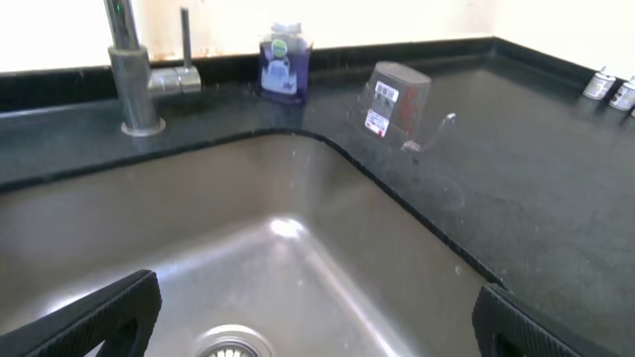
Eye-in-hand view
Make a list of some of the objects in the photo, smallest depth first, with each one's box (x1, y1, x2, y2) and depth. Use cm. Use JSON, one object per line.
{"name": "metal faucet", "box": [104, 0, 201, 137], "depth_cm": 35.2}
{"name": "purple soap bottle", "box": [258, 22, 313, 104], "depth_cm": 48.1}
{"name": "stainless steel sink", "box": [0, 135, 484, 357], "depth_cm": 52.0}

